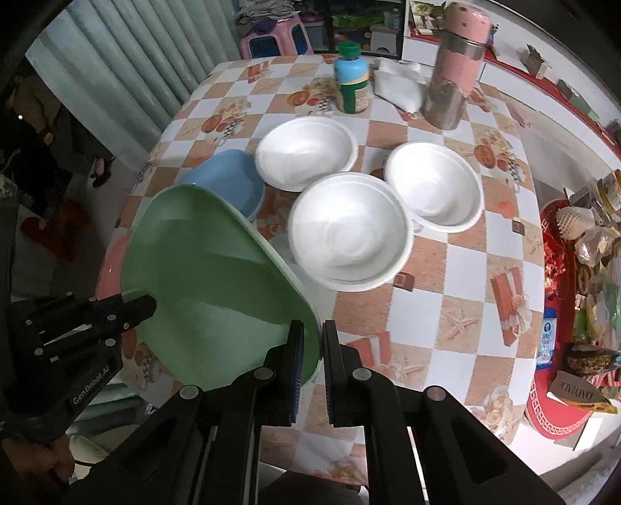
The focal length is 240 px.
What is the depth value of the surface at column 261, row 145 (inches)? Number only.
11.3
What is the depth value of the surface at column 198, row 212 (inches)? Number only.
4.9
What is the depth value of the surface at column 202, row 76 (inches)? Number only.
29.8
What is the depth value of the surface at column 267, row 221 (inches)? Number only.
12.1
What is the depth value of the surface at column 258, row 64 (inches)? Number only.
16.7
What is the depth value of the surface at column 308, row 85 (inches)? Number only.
14.9
